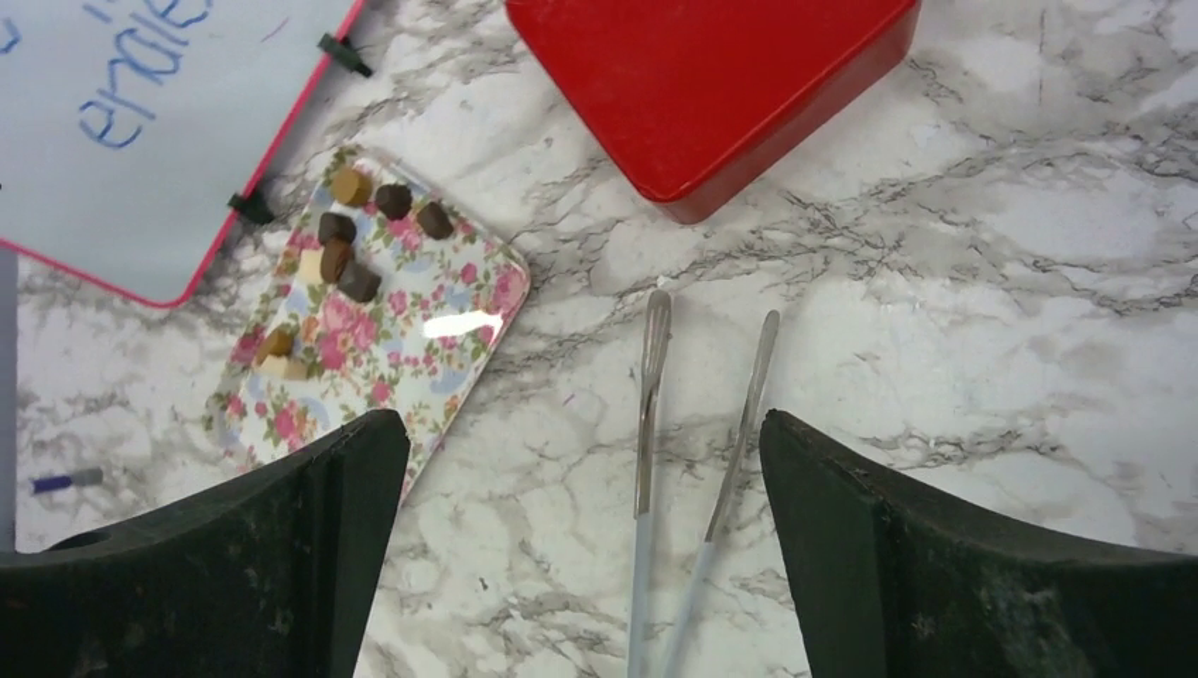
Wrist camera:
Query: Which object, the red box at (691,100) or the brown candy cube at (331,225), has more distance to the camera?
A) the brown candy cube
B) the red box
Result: A) the brown candy cube
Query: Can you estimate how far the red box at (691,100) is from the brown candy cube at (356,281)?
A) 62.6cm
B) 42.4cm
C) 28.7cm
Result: C) 28.7cm
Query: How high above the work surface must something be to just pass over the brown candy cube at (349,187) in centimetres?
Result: 2.2cm
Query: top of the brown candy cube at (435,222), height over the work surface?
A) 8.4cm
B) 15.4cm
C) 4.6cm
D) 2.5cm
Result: D) 2.5cm
